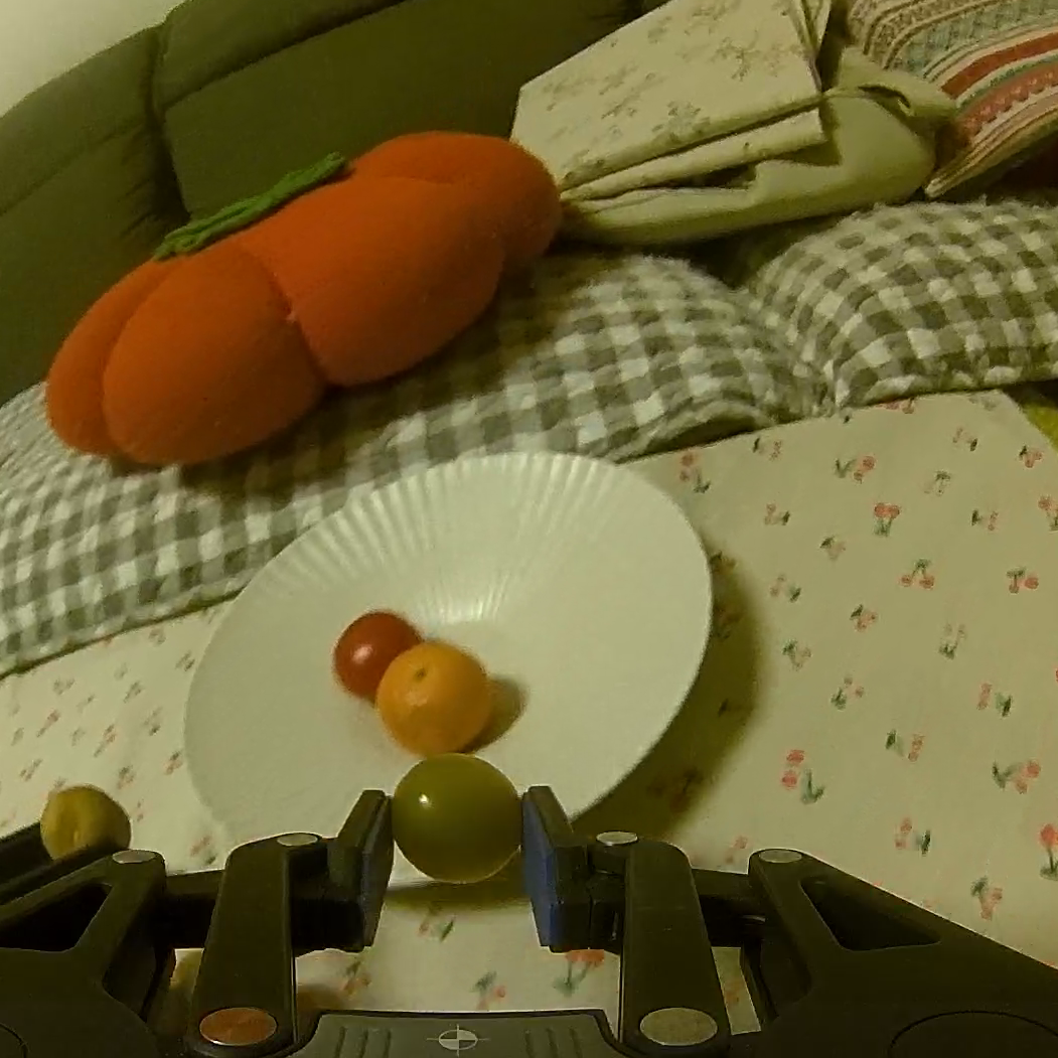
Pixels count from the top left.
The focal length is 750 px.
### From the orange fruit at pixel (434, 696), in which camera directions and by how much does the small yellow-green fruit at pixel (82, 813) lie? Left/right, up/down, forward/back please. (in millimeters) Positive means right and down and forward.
-96, 28, -75

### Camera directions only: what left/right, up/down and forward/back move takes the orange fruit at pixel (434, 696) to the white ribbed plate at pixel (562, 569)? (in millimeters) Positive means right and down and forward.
51, -48, 49

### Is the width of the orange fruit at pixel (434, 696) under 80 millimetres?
Yes.

